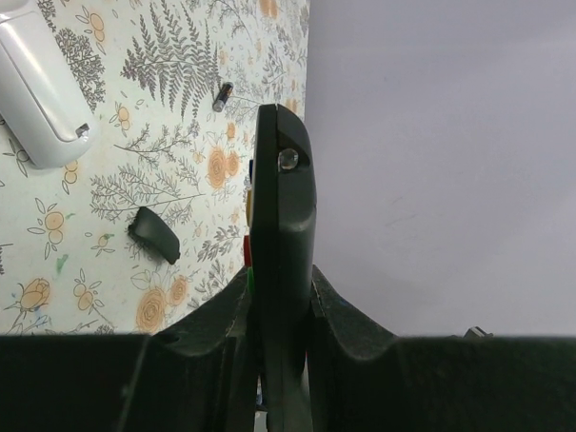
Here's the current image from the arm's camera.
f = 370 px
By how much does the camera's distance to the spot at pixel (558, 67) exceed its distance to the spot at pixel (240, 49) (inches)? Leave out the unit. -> 8.7
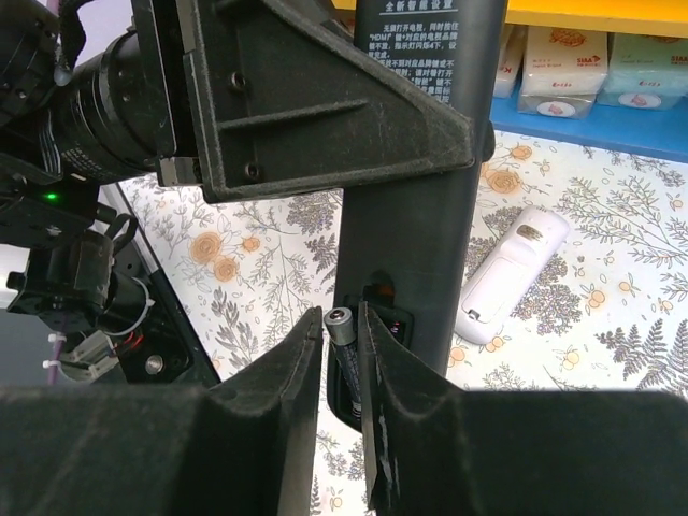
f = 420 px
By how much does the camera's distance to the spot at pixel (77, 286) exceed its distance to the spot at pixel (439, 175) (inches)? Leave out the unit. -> 8.7
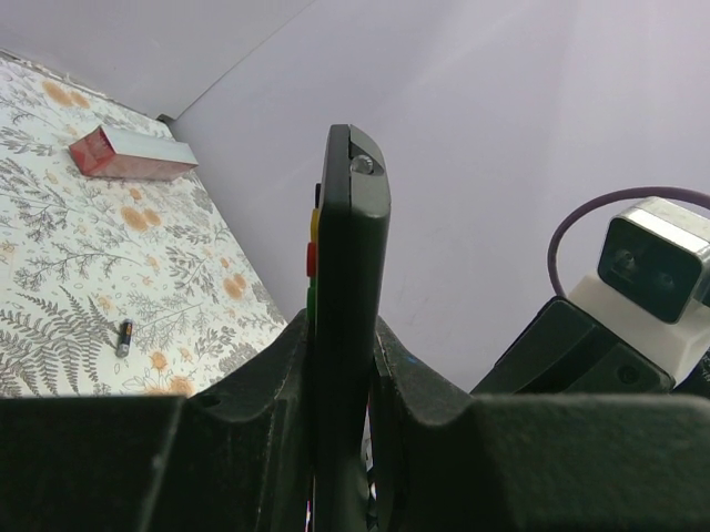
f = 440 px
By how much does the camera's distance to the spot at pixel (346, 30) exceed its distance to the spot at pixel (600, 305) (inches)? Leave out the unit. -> 23.0
